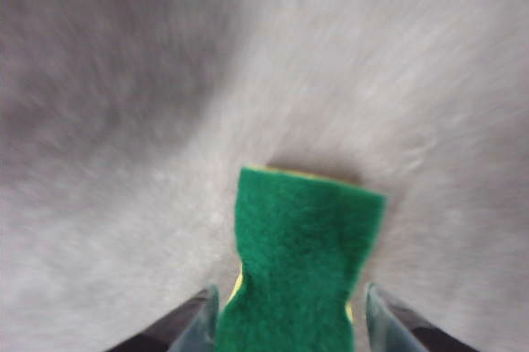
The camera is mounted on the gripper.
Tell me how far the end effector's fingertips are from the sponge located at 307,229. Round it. 0.05 metres
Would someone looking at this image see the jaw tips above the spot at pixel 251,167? no
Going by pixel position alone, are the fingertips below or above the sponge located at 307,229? below
